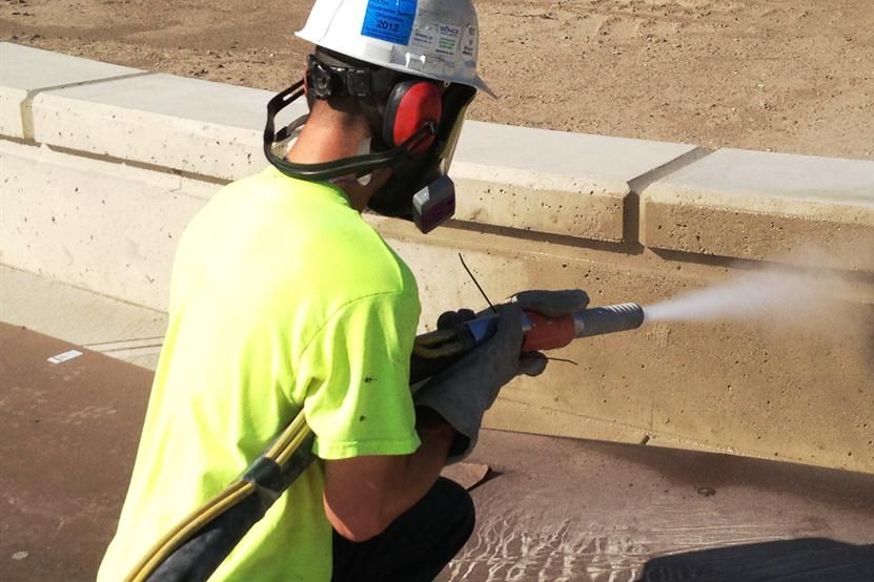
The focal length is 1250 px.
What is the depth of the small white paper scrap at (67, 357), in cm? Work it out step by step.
Edges: (48, 362), (81, 351)
Actual size ≈ 13.6 cm
Apparent size = √((81 − 48)² + (362 − 351)²) = 35 px
Distance = focal length × actual size / apparent size = 1250 × 13.6 / 35 = 485.7 cm
